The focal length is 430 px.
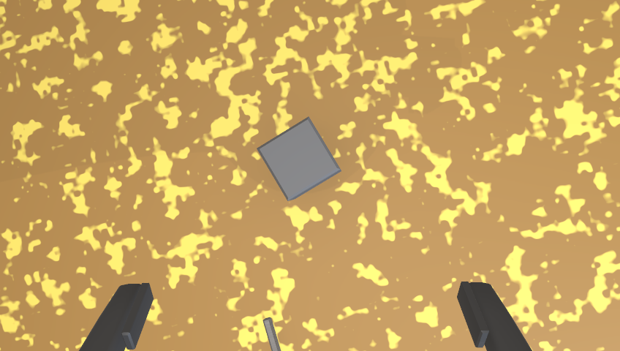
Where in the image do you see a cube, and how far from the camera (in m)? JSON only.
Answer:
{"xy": [298, 159], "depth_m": 0.201}

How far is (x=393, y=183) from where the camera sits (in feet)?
0.739

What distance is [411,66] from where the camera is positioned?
22.6cm

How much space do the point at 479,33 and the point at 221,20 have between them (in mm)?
137

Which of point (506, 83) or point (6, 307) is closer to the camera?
point (506, 83)

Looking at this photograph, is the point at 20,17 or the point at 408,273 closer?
the point at 408,273

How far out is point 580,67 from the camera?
218 mm

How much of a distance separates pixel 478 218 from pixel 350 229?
0.065 m

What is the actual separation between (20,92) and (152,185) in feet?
0.307

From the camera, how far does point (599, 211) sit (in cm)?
21.6

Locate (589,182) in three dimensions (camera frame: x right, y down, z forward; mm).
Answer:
(140, 3, 217)

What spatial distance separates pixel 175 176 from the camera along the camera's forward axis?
236mm

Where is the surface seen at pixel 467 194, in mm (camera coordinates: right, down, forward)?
(80, 10, 222)

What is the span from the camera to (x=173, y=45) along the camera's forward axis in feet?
0.780

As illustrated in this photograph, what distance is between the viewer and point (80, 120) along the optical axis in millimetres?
242

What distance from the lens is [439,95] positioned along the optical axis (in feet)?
0.736

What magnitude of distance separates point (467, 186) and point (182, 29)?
174mm
